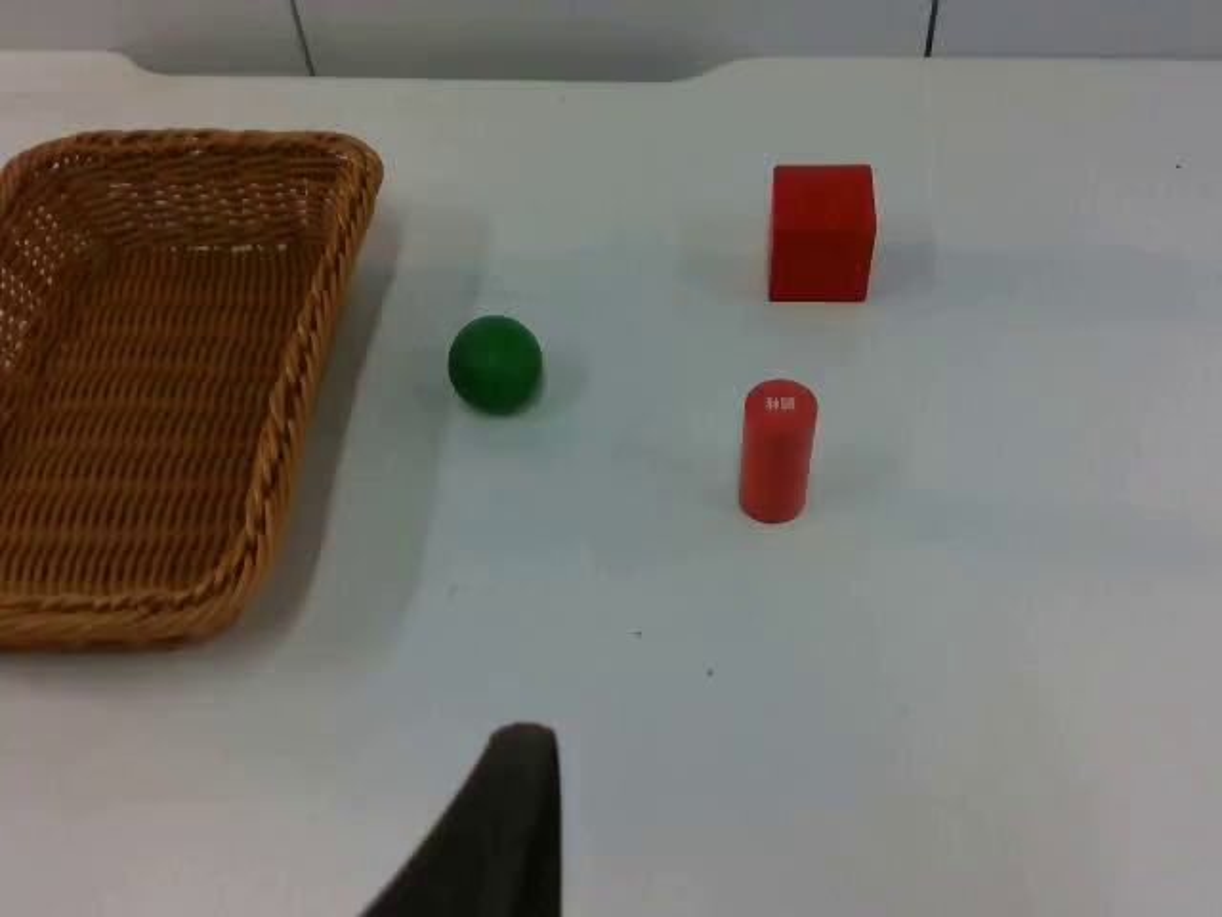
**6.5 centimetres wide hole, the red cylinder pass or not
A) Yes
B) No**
A) Yes

